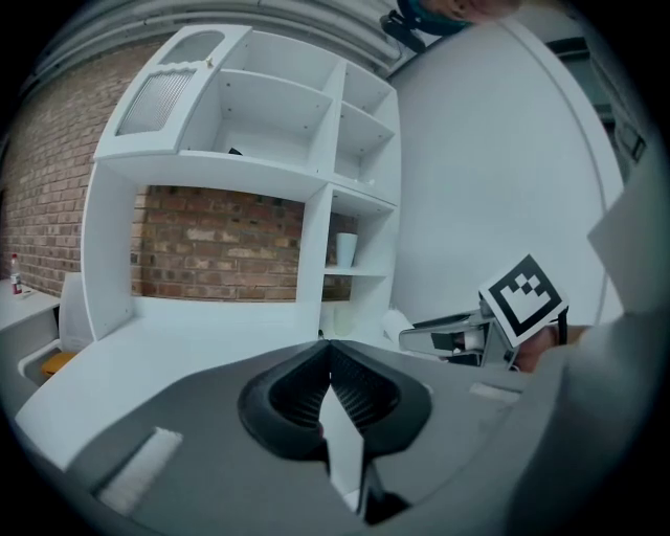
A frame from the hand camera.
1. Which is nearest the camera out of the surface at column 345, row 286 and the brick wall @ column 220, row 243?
The brick wall @ column 220, row 243 is nearer the lens.
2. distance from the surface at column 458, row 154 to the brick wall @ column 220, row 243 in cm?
Approximately 122 cm.
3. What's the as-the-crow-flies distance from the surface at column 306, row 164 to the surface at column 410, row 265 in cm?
It comes to 76 cm.
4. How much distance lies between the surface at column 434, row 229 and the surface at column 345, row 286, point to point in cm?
I'd say 58 cm.
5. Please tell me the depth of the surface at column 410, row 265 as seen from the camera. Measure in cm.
Looks like 88 cm.
